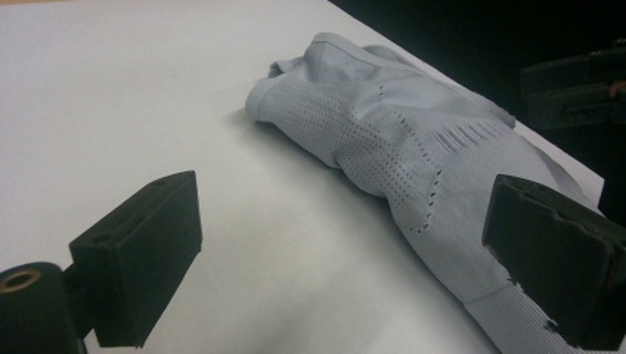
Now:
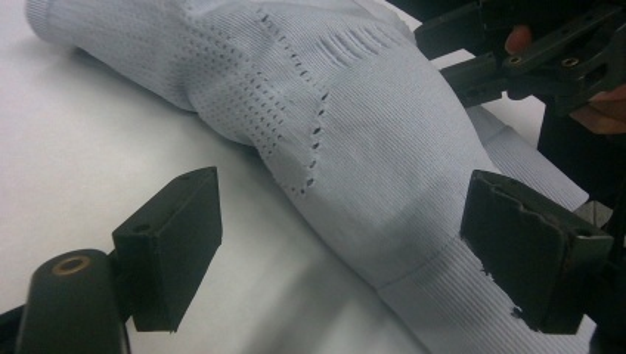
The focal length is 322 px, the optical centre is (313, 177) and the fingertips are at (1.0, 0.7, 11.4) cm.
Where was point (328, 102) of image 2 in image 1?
[441, 176]
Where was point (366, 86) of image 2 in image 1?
[468, 167]
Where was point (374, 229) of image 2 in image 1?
[467, 261]
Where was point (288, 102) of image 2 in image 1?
[414, 174]
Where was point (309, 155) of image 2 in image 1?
[426, 209]
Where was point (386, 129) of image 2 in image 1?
[479, 197]
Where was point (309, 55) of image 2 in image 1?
[429, 144]
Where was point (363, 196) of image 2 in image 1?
[460, 236]
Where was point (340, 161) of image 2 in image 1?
[447, 215]
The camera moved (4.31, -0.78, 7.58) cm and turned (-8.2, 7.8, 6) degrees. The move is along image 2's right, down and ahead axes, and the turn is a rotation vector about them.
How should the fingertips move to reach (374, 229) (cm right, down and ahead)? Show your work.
Match in image 1: (467, 261)
Lens distortion: small
Corrected for the turn = (467, 261) rotated by (8.2, -7.8, -6) degrees = (418, 197)
Parallax in x = 418 - 374 = 44 px
Pixels from centre = 418 - 313 = 105 px
Depth = (focal length * move right - pixels from centre * move ahead) / parallax = (322 * 4.31 - 105 * 7.58) / 44 = (1387.82 - 795.9) / 44 = 591.92 / 44 = 13.5 cm
Right of the camera = (x - centre x) * depth / focal length = (374 - 313) * 13.5 / 322 = 2.6 cm
Down from the camera = (y - centre y) * depth / focal length = (229 - 177) * 13.5 / 322 = 2.2 cm
From the fingertips = (right, down, depth) - fingertips = (2.6, 2.2, 13.5) - (1.0, 0.7, 11.4) = (1.6, 1.5, 2.1) cm
Would closing now pinch that exact spot? no
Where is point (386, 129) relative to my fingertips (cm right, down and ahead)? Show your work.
Match in image 1: (479, 197)
Lens distortion: too large to triangulate
Estimated depth ≈ 13.3 cm
Right of the camera = (x - centre x) * depth / focal length = (386 - 313) * 13.3 / 322 = 3.0 cm
Down from the camera = (y - centre y) * depth / focal length = (129 - 177) * 13.3 / 322 = -2.0 cm
From the fingertips = (right, down, depth) - fingertips = (3.0, -2.0, 13.3) - (1.0, 0.7, 11.4) = (2.0, -2.7, 1.9) cm
Would closing now pinch that exact spot? no
